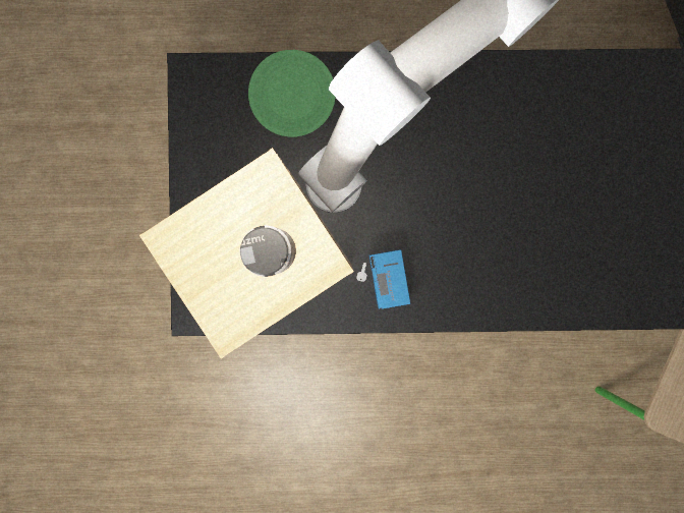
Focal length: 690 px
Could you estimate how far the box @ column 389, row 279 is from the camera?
1.67 meters

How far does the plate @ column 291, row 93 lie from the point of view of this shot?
1.72 meters

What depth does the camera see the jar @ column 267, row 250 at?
1.03 meters

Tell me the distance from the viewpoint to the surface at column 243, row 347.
2.60 meters

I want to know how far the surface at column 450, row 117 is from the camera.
1.72 meters

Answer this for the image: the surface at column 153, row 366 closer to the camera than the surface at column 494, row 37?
no

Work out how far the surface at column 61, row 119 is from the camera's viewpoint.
2.59 meters

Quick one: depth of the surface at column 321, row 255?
1.16 meters

